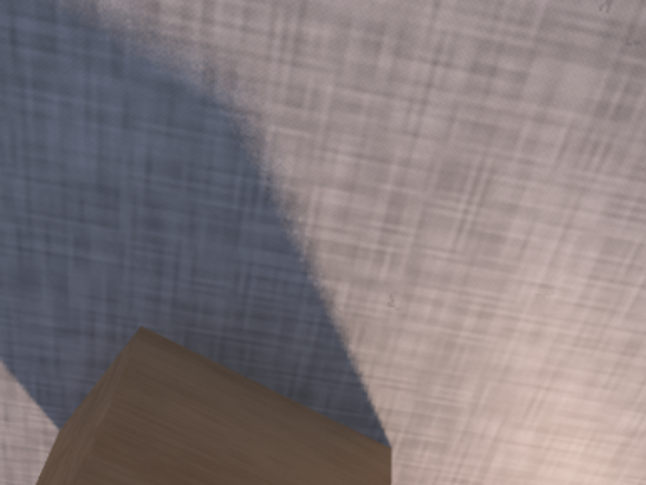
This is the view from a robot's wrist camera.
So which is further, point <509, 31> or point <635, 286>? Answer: point <635, 286>
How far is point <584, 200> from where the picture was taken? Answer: 13.6cm
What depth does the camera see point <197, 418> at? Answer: 15.6cm
